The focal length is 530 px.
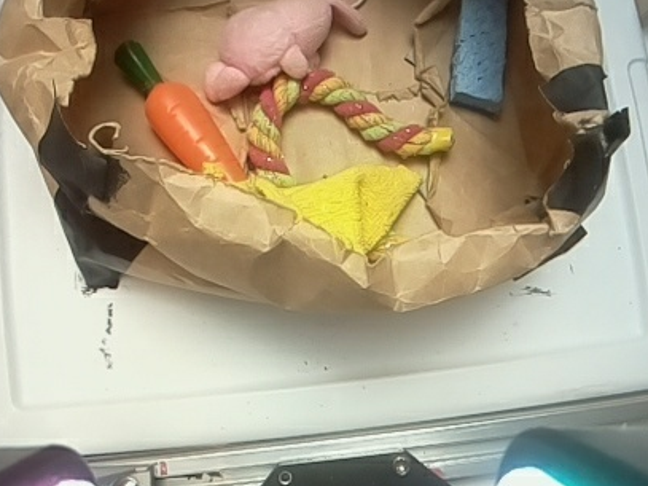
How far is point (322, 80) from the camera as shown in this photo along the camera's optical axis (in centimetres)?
30.1

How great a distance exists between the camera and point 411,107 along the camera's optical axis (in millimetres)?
316

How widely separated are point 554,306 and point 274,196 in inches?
6.55

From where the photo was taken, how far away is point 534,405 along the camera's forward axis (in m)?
0.29

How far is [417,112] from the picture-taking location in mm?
315

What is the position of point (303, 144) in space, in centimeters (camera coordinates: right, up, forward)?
(-1.2, 5.7, 30.7)

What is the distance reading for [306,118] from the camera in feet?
1.02

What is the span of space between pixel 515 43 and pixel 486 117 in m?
0.04

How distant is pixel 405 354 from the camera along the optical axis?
11.27 inches

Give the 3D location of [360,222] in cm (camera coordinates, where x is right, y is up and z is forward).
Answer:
(1.9, 1.1, 28.0)

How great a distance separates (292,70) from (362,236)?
9.6 cm

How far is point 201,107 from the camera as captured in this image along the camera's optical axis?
290 millimetres

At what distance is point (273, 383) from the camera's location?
0.916 ft

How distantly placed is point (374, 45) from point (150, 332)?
212mm

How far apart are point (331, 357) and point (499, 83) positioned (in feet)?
0.57

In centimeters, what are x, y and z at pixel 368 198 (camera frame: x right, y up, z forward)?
(2.4, 2.4, 28.8)

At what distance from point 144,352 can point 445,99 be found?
222mm

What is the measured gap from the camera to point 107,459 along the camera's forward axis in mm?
267
